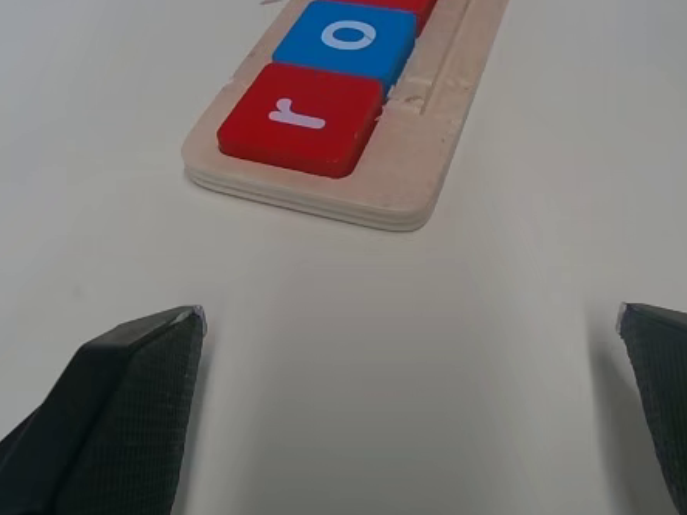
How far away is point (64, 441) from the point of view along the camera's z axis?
6.3 centimetres

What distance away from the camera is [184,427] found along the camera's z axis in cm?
9.8

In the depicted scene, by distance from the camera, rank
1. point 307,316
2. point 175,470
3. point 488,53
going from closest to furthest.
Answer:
1. point 175,470
2. point 307,316
3. point 488,53

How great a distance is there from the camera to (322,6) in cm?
16.0

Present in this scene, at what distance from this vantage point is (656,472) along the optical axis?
0.307 ft

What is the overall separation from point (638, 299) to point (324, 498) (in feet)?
0.224

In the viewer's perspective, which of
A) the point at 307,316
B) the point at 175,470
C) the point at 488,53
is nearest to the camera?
the point at 175,470

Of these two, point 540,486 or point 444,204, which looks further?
point 444,204

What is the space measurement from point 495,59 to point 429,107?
3.4 cm

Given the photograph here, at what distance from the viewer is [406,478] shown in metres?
0.096

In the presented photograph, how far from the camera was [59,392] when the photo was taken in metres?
0.070

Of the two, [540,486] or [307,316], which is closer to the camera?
[540,486]

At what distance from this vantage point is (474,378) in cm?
10.6

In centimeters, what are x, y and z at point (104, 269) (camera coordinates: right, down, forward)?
(-4.7, 0.3, 12.3)

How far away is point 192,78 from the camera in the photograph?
0.526ft

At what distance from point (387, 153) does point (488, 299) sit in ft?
0.125

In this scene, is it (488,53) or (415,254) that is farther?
(488,53)

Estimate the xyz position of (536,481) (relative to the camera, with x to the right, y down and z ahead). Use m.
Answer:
(0.030, 0.035, 0.094)

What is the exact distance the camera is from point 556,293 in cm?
11.5

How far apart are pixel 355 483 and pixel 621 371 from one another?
0.050 m

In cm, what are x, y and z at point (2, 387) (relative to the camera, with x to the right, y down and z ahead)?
(-5.9, 2.3, 10.7)

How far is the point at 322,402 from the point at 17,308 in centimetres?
6.2
